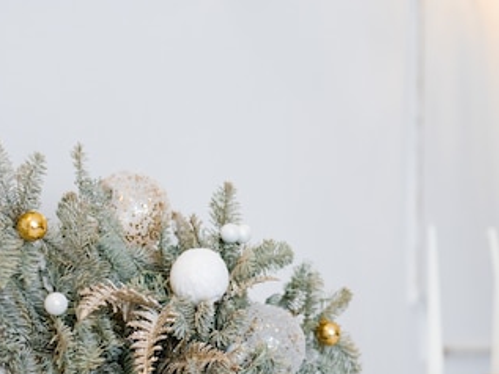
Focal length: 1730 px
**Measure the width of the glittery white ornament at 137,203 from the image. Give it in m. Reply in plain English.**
About 0.07 metres, judging by the image.

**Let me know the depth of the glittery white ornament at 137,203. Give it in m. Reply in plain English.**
That's 1.79 metres.

